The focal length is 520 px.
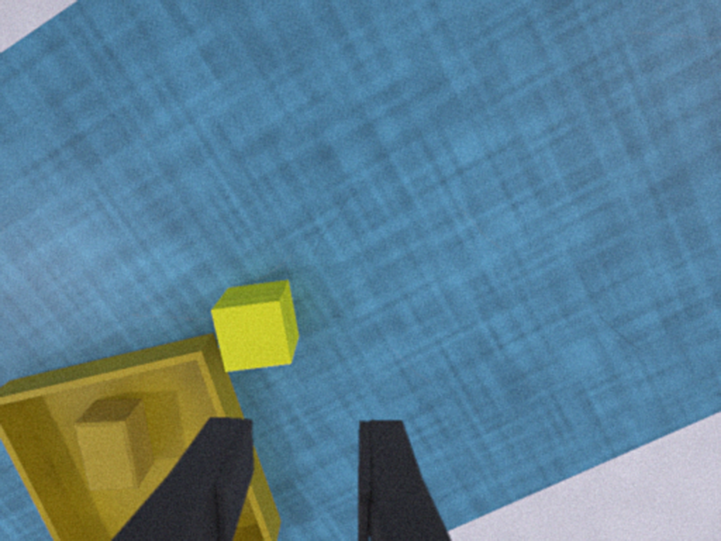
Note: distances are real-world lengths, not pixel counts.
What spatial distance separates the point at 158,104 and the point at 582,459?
0.918 feet

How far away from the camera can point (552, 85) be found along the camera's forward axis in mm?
229

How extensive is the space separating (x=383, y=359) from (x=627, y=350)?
4.87 inches

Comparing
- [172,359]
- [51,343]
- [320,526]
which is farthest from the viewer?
[320,526]

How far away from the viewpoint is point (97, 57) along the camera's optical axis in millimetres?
227

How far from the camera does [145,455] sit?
27.2 cm

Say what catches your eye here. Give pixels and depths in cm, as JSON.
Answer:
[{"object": "tray", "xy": [168, 421], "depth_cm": 27.6}, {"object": "block", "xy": [256, 326], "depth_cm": 23.1}]

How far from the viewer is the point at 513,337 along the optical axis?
0.26m

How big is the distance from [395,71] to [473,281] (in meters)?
0.10

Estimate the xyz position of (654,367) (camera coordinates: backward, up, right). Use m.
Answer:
(-0.269, -0.049, 0.151)

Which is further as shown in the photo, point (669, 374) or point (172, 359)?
point (669, 374)

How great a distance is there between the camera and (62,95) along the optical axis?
0.759ft

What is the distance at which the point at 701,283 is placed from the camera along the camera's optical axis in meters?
0.26

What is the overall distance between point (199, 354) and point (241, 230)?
0.201 feet

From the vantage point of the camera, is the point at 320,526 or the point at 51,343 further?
the point at 320,526

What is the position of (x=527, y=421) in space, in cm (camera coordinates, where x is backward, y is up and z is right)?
(-27.9, -8.1, 8.9)

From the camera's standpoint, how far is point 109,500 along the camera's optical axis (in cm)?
29.1

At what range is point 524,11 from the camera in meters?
0.22
